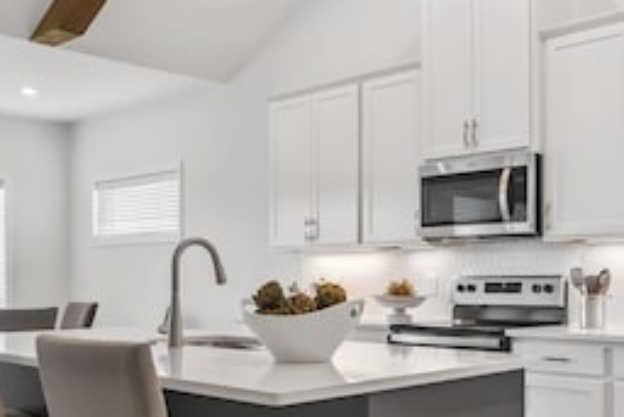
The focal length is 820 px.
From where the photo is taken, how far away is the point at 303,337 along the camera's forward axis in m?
2.28

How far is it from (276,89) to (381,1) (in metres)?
1.13

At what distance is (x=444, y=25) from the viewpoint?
4487 millimetres

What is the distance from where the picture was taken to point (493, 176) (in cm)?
419

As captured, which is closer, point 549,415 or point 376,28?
point 549,415

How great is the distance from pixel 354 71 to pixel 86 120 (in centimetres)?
372

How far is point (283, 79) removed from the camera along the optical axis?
246 inches

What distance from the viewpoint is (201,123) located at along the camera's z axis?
7.05 meters

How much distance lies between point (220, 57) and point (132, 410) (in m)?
4.98

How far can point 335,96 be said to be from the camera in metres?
5.32

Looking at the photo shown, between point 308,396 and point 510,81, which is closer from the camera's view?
point 308,396

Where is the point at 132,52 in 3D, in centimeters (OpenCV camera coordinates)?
(-123, -108, 606)

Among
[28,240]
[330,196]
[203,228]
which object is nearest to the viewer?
[330,196]

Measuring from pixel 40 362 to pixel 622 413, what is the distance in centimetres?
248

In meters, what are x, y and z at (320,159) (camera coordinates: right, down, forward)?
(0.07, -0.31, 5.40)

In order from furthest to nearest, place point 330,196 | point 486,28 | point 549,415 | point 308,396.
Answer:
1. point 330,196
2. point 486,28
3. point 549,415
4. point 308,396

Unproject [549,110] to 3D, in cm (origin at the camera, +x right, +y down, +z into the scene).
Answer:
(120, -49, 406)

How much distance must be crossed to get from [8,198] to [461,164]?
17.7 ft

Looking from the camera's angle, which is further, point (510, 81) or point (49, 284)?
point (49, 284)

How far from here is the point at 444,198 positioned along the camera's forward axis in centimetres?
445

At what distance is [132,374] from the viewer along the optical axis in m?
1.72

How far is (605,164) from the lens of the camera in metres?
3.81

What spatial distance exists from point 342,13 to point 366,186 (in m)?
1.45
